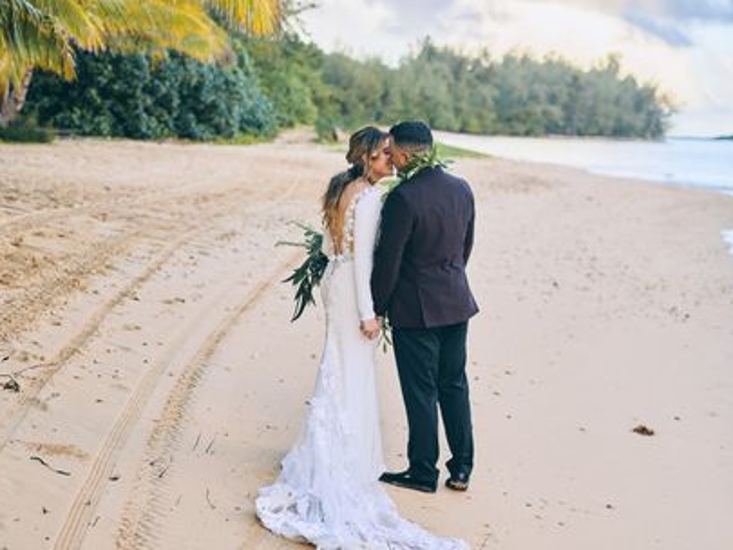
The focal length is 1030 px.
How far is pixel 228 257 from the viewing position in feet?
36.1

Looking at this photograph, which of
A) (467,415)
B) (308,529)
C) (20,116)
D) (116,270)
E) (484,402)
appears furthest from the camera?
(20,116)

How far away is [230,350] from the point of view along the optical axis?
749cm

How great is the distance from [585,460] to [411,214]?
2.01 m

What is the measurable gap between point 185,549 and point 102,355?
2778 mm

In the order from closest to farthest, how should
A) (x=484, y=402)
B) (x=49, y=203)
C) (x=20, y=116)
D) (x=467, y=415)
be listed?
(x=467, y=415) → (x=484, y=402) → (x=49, y=203) → (x=20, y=116)

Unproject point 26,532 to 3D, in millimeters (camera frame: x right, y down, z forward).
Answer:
(-1389, 1052, 4306)

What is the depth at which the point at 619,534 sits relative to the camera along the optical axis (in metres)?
5.10

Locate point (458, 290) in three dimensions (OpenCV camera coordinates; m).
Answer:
(0.49, 0.08, 5.40)

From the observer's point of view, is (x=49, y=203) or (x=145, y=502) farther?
(x=49, y=203)

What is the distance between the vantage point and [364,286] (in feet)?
17.1

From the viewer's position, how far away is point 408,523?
4.80 metres

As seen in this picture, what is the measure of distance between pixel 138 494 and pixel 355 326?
1.32m

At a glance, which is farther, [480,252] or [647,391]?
[480,252]

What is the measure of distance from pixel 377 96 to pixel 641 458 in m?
60.7

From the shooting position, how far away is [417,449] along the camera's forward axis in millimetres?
5468

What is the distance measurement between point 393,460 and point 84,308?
3234mm

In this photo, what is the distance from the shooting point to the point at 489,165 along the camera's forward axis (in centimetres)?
3252

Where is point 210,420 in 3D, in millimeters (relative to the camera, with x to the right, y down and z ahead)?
(-903, 845, 6060)

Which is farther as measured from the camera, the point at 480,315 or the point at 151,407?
the point at 480,315

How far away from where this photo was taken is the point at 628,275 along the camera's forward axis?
1346cm

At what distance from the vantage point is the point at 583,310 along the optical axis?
35.0ft

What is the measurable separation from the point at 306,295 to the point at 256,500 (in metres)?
1.26
